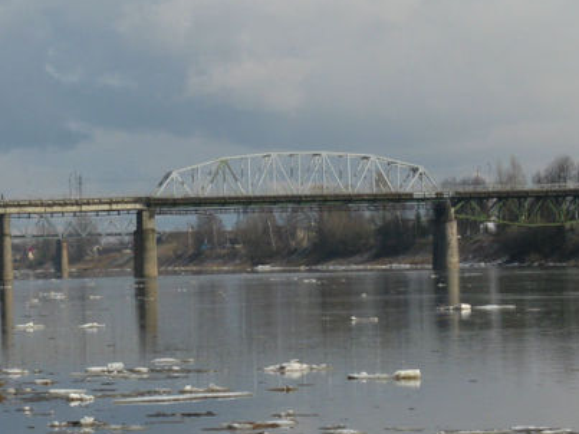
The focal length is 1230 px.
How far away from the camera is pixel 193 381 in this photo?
154 feet

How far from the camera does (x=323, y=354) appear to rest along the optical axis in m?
57.1

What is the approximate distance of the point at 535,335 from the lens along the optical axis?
2496 inches

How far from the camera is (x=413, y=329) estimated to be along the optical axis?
235ft

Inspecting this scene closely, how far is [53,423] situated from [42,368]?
64.7 feet

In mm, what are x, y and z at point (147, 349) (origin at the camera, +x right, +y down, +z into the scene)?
(-7432, 6965, 64276)

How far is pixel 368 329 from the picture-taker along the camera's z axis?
72400 millimetres

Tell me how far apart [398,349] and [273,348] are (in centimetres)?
690

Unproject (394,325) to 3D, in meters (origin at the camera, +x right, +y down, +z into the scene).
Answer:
(6.48, 6.72, 75.96)

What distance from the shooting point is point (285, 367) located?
4957cm

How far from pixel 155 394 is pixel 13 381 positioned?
9.00 metres

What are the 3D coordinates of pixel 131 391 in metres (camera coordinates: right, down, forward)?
(-5.61, 6.21, 43.63)

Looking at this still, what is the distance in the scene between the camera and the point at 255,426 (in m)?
33.6

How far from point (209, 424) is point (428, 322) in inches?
1751

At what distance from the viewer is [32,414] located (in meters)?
37.8

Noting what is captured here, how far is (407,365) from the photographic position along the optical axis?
50.3 metres
